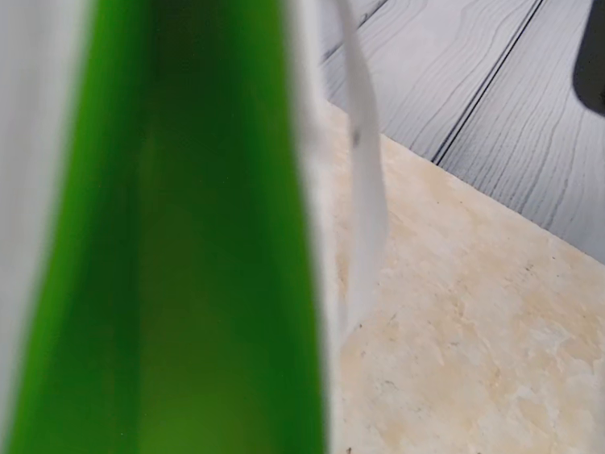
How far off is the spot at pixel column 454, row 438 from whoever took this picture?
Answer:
34.9 cm
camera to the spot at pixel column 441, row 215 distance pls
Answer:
54.8 cm
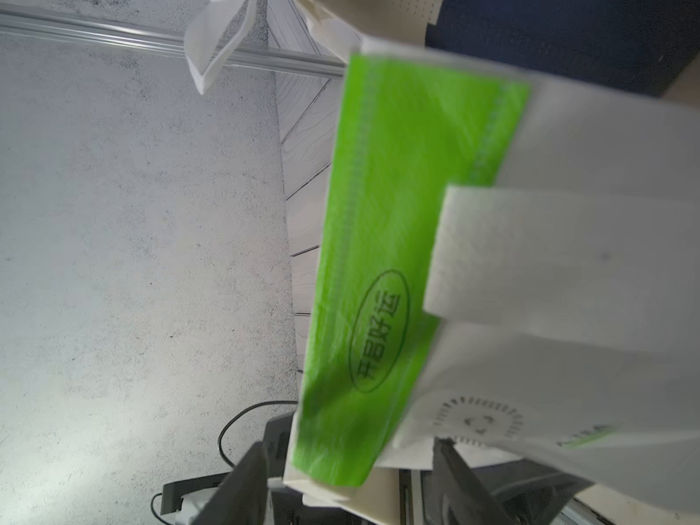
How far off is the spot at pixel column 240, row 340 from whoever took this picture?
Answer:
63.3 cm
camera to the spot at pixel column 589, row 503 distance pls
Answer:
25.7 cm
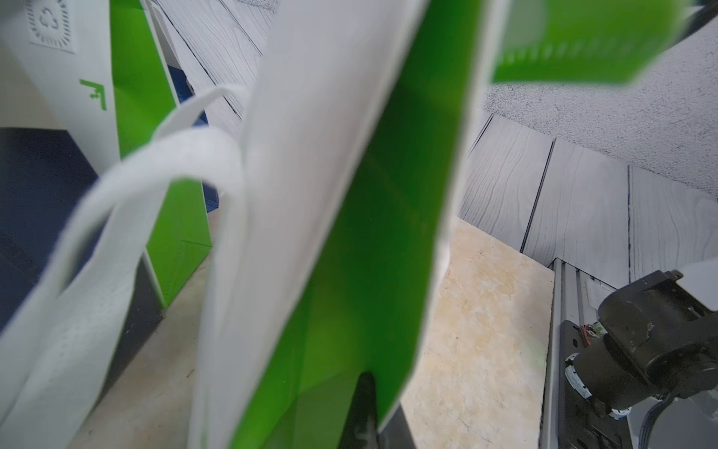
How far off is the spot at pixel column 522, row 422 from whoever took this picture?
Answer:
27.1 cm
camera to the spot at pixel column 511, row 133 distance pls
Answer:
53.3 cm
